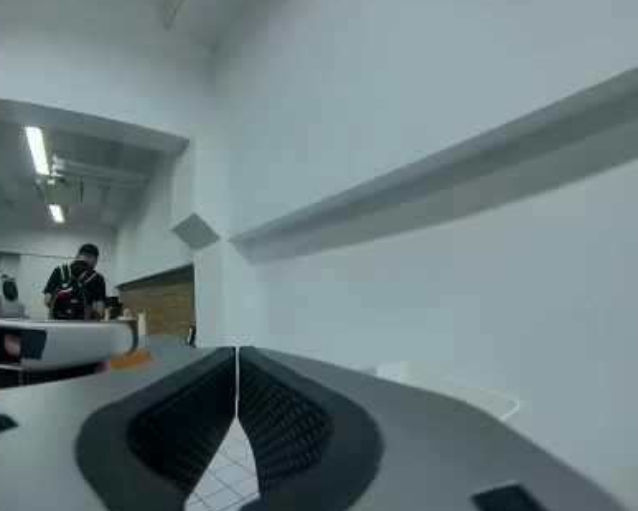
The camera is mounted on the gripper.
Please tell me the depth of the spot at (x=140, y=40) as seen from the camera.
Approximately 101.0 cm.
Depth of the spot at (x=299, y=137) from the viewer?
Close to 93.3 cm.
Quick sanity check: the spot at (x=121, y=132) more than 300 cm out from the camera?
No.
